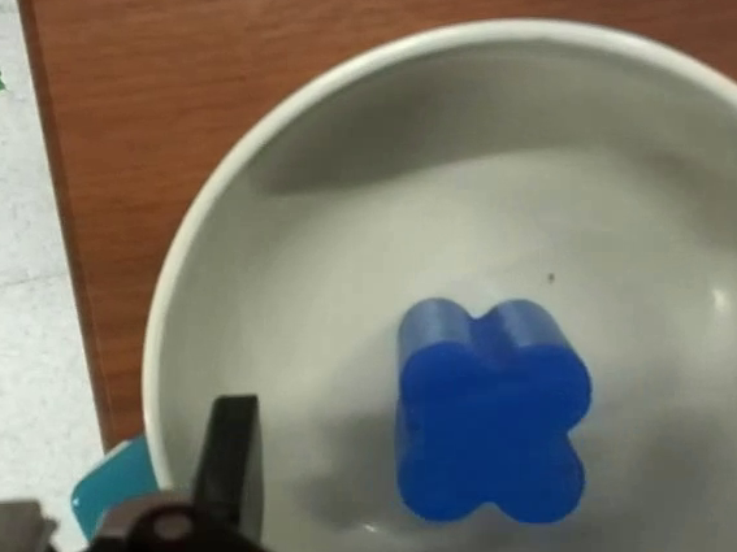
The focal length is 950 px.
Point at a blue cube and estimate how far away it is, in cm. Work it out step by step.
Position in the image: (491, 429)
Endpoints: (397, 410), (586, 413)
Span in the image = √((586 - 397)² + (413 - 410)²) = 189 px
Physical span ≈ 3.6 cm
Distance = focal length · physical span / span in the image = 950 · 3.6 / 189 = 18.1 cm
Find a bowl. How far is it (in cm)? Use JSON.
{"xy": [328, 259], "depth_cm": 21.5}
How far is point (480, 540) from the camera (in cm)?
21.7
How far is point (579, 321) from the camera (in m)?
0.22
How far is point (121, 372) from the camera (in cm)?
22.9
